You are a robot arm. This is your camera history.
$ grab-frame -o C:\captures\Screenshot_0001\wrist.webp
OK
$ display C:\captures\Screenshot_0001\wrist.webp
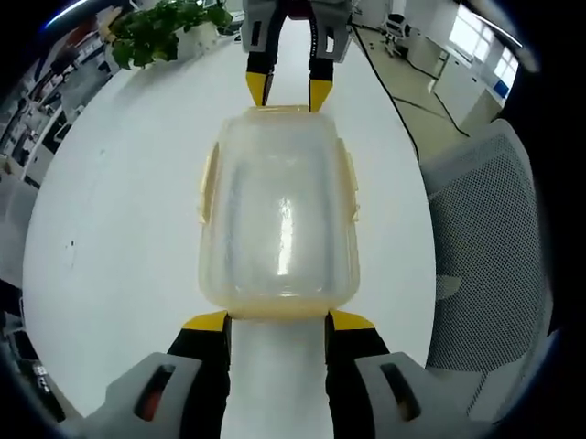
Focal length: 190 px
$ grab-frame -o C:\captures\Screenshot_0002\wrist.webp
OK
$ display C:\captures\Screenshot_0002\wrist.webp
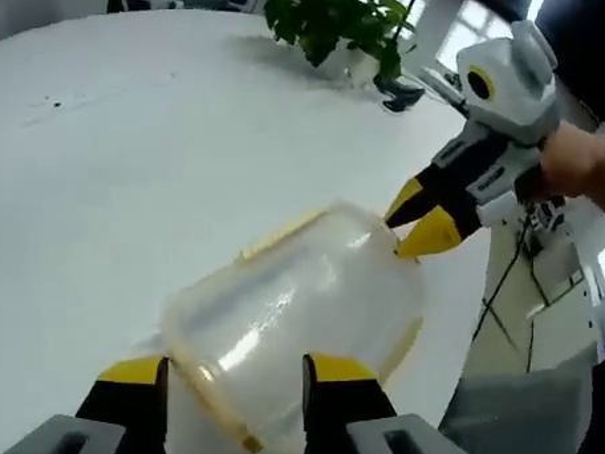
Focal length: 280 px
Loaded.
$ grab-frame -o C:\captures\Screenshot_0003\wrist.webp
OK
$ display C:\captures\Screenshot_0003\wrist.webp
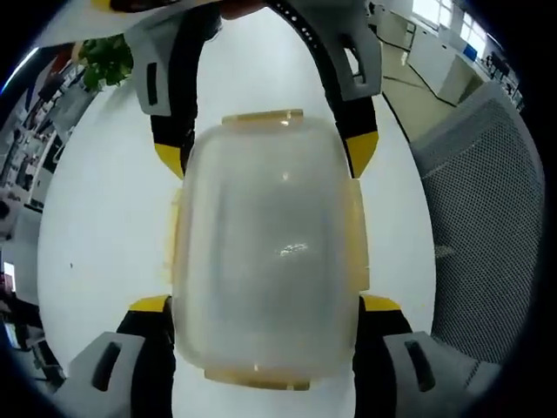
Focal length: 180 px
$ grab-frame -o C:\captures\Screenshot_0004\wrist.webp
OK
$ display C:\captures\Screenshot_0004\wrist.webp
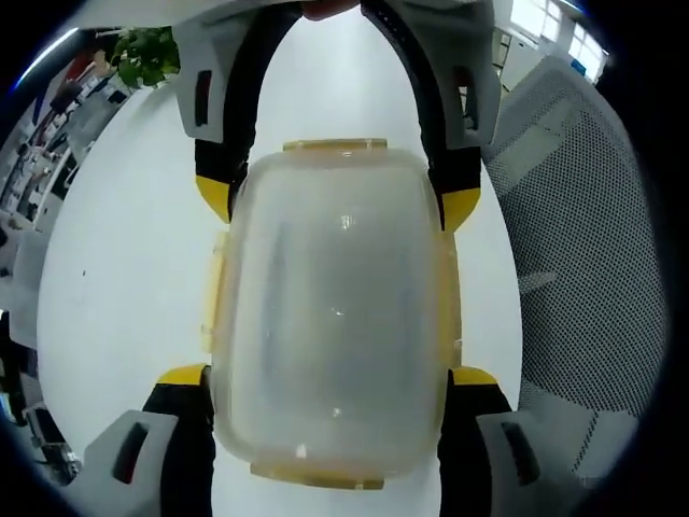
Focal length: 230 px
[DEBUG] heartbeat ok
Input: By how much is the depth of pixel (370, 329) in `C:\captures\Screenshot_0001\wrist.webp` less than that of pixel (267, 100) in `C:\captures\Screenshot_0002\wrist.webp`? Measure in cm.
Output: 34 cm
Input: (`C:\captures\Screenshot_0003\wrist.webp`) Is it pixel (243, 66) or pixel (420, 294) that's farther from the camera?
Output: pixel (243, 66)
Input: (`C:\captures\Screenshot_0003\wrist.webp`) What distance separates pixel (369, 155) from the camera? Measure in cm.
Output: 10 cm
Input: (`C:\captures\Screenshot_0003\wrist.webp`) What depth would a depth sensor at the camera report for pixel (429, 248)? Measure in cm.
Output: 14 cm
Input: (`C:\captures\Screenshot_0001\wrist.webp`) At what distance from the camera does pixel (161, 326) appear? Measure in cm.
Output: 16 cm
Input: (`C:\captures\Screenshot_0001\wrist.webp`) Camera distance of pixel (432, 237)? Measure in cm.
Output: 20 cm
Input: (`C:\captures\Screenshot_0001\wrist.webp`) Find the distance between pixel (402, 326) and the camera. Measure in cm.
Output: 16 cm
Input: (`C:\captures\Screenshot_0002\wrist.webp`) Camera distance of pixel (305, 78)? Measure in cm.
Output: 55 cm
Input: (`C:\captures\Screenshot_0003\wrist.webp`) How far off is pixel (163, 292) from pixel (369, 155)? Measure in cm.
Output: 23 cm
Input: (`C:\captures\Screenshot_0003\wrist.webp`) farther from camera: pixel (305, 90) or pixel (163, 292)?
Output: pixel (305, 90)
